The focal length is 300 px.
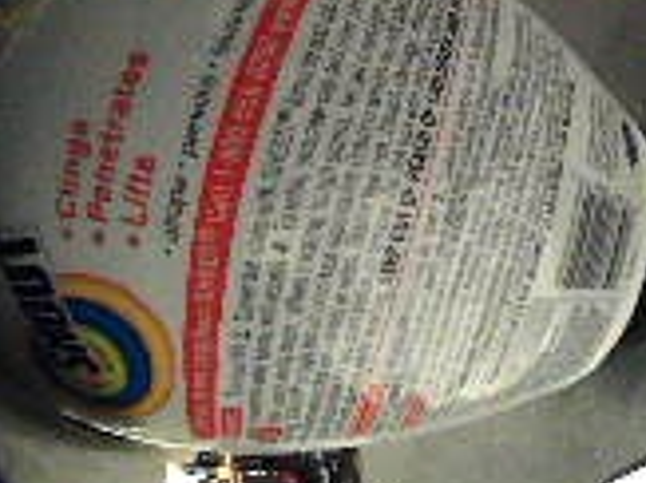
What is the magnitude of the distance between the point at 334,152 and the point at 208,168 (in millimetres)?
15

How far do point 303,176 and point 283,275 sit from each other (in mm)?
12

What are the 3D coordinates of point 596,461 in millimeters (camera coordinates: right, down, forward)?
(101, 104, 74)

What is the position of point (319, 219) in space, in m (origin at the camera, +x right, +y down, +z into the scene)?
(-0.001, -0.003, 0.038)

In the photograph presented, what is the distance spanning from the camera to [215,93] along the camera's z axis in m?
0.033

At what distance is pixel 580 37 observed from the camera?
0.372 feet

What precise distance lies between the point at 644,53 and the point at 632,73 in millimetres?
15

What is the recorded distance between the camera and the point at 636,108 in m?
0.078

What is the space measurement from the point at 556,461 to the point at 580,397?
1.46 inches

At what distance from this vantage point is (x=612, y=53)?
0.091 metres

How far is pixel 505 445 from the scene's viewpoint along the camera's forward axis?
0.124 metres

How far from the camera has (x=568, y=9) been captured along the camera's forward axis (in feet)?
0.407

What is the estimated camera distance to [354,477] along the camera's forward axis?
1776mm

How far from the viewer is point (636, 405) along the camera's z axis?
0.210ft

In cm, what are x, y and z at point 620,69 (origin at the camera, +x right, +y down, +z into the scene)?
(14.6, -9.7, 8.7)

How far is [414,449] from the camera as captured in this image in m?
0.198
